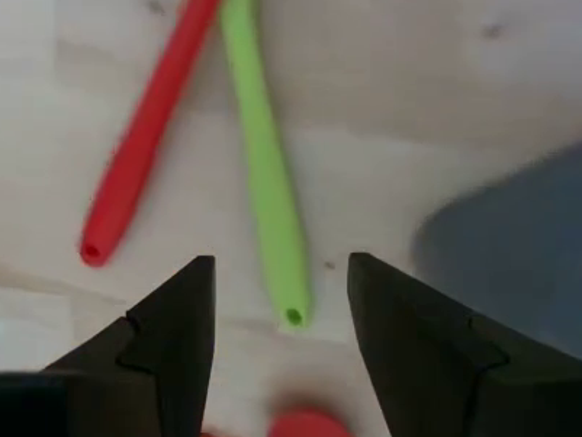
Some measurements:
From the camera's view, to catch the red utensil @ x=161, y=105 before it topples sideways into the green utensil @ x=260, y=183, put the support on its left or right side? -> Right.
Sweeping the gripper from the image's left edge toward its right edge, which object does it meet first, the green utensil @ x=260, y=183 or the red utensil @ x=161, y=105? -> The red utensil.
